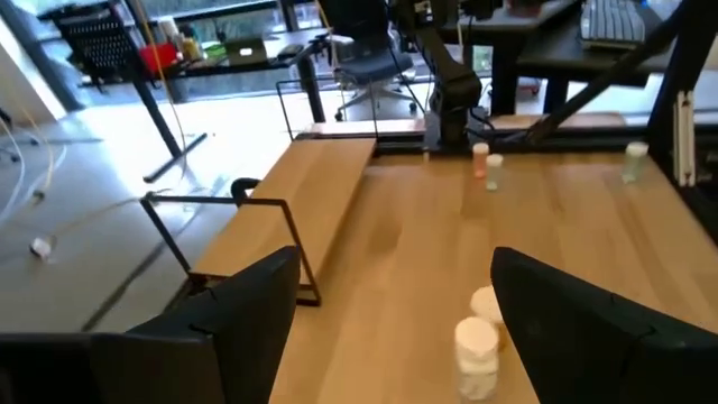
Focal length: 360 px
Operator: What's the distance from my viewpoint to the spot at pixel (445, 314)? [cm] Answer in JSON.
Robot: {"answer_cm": 45.9}
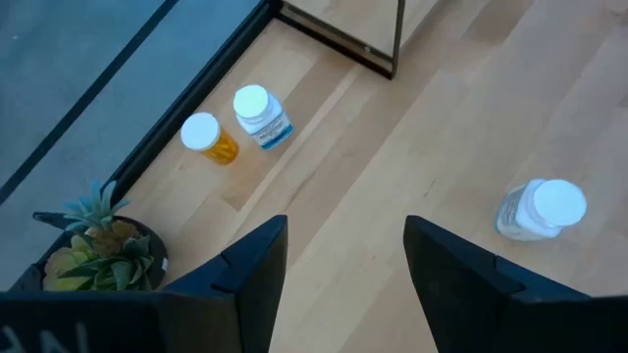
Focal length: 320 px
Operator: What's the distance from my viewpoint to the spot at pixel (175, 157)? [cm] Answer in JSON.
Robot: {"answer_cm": 42.7}
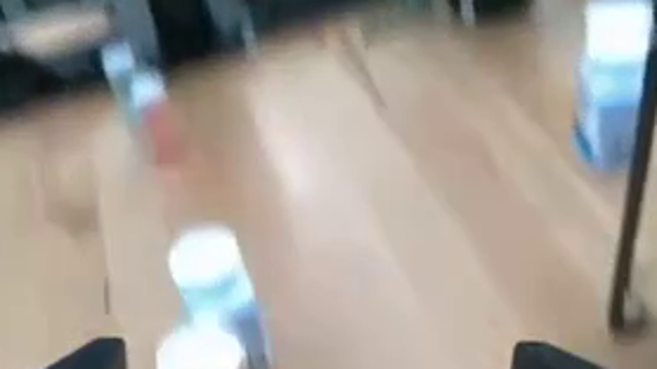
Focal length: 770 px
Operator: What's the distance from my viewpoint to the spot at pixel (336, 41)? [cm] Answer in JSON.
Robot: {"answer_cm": 73.9}
